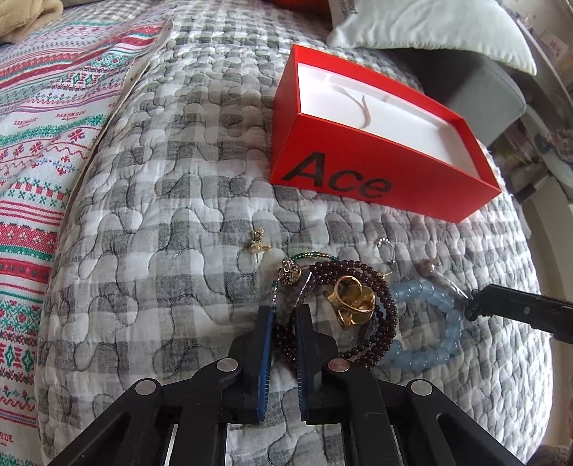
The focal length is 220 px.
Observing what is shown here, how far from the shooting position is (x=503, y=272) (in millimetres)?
210

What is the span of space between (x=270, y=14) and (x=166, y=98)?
373mm

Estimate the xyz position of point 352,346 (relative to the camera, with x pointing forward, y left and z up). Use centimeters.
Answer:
(13.2, -3.5, -5.6)

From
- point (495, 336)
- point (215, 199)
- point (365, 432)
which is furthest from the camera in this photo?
point (495, 336)

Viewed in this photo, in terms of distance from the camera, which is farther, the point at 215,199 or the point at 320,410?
the point at 215,199

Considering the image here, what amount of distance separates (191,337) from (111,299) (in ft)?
0.151

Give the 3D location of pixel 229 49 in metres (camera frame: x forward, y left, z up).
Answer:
(0.237, 0.066, 0.217)

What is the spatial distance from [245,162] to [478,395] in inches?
9.72

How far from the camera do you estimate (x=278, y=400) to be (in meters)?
0.108

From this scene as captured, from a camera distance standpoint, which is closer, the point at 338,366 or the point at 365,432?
the point at 365,432

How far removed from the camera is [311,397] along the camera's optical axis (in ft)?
0.220

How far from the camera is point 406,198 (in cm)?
17.9

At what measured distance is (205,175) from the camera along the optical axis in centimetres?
15.3

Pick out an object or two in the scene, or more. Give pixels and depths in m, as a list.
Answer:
- bed quilt (150, 200): 0.136 m
- red box (362, 168): 0.151 m

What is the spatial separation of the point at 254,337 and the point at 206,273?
0.160 feet

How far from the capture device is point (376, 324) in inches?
5.24

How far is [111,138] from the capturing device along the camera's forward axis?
0.155 meters

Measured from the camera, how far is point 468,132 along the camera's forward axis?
0.638ft
